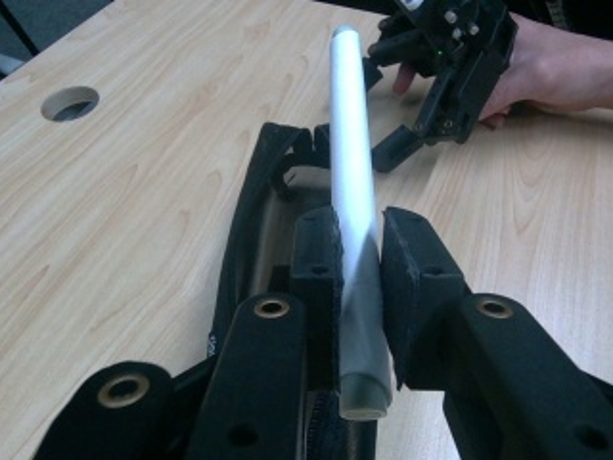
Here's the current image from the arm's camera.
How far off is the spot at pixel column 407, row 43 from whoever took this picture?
30.9 centimeters
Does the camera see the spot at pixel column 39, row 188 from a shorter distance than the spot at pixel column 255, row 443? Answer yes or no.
no
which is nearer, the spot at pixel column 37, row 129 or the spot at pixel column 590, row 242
the spot at pixel column 590, row 242
